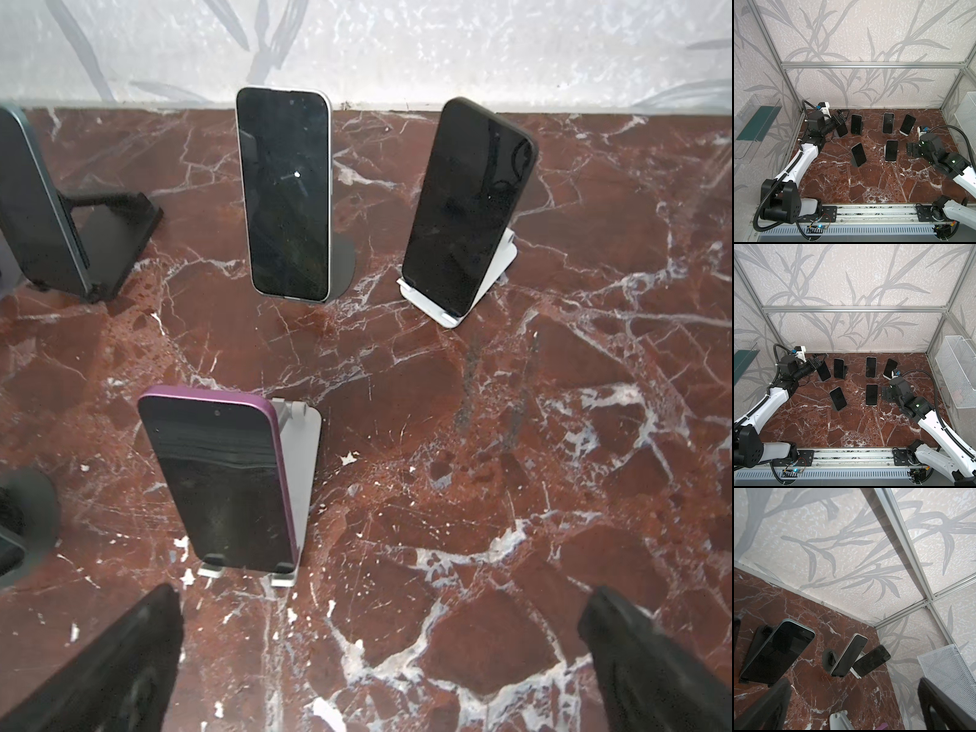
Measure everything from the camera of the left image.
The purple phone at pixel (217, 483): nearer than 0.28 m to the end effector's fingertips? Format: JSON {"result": true}
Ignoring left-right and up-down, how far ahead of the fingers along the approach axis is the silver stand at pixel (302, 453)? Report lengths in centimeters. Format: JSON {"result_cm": 20.4}
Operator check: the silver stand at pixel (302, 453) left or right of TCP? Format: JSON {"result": "left"}
